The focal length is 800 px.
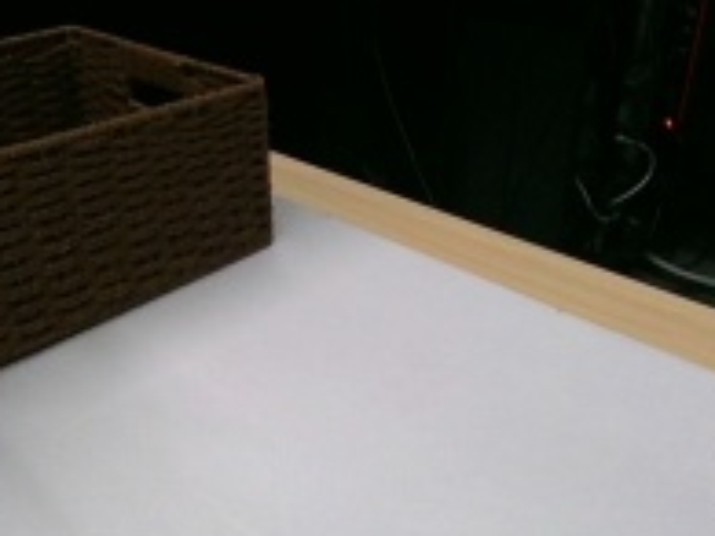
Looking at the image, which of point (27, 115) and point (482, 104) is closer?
point (27, 115)

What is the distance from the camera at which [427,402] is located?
411 millimetres

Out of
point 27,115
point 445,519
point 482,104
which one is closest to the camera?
point 445,519

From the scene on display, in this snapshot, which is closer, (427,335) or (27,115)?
(427,335)

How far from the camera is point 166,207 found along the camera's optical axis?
0.487m

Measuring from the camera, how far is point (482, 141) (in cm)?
159.2

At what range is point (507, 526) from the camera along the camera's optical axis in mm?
340

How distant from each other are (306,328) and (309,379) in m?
0.051

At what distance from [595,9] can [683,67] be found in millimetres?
331

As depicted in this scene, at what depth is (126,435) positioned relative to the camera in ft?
1.290

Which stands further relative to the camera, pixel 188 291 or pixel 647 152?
pixel 647 152

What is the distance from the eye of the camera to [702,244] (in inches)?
64.98

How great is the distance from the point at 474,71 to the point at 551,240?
1.183 ft

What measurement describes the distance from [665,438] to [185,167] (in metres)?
0.307

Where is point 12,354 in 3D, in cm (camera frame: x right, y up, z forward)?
(-19.8, -4.9, 43.8)

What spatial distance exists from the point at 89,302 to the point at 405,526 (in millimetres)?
237

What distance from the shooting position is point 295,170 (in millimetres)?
724

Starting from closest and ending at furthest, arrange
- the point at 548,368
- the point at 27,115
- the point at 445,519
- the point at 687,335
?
the point at 445,519 < the point at 548,368 < the point at 687,335 < the point at 27,115

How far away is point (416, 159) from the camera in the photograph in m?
1.605

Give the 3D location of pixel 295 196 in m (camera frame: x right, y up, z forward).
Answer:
(-0.054, 0.060, 0.677)

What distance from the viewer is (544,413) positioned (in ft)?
1.317

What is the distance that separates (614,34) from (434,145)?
1.286 feet

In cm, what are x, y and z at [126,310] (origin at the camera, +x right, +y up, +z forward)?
(-14.5, -2.7, 48.7)
